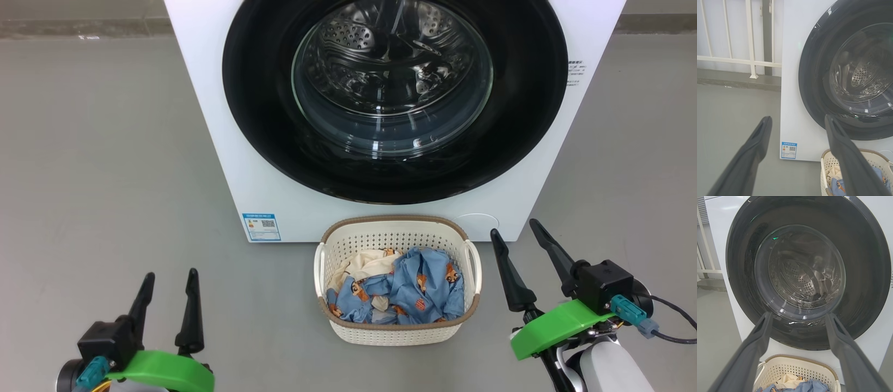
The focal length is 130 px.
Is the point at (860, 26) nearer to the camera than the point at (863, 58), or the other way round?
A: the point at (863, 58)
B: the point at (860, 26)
B: the point at (860, 26)

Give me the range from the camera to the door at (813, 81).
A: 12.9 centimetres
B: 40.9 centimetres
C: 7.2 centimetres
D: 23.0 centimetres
B: 40.9 centimetres

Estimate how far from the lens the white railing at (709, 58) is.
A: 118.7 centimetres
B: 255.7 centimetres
A: 118.7 centimetres

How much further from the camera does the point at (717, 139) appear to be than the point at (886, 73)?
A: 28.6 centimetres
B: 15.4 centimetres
A: 28.6 centimetres

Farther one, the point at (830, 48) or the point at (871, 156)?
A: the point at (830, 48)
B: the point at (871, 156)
B: the point at (871, 156)

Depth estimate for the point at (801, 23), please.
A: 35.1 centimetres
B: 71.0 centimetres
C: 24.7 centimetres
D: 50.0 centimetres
A: 35.1 centimetres

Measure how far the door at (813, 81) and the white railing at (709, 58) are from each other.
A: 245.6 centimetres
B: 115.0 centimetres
B: 115.0 centimetres

